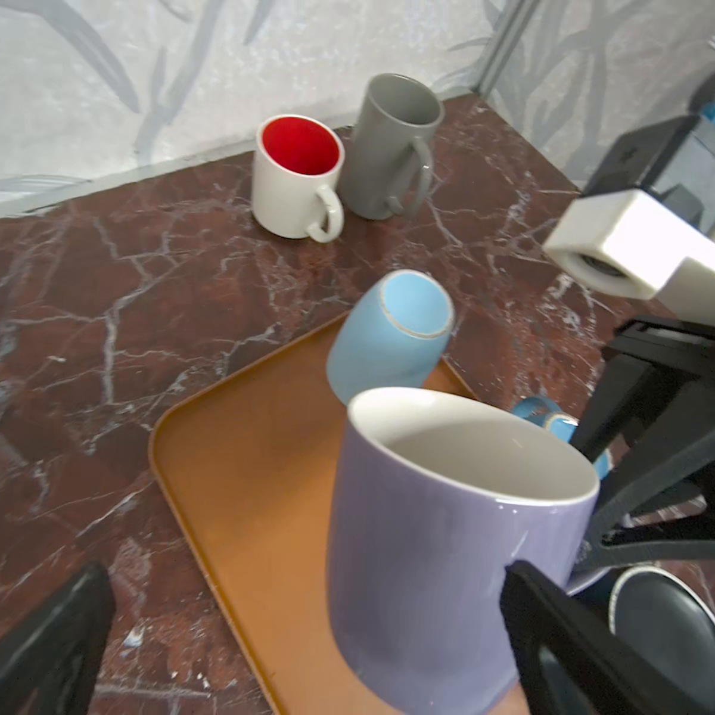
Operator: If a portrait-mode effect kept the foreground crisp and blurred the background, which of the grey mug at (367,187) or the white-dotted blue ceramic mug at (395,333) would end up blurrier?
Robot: The grey mug
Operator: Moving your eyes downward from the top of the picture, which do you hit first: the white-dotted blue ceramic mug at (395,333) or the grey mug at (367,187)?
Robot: The grey mug
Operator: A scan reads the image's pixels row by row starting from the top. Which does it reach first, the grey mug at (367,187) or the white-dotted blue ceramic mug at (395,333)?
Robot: The grey mug
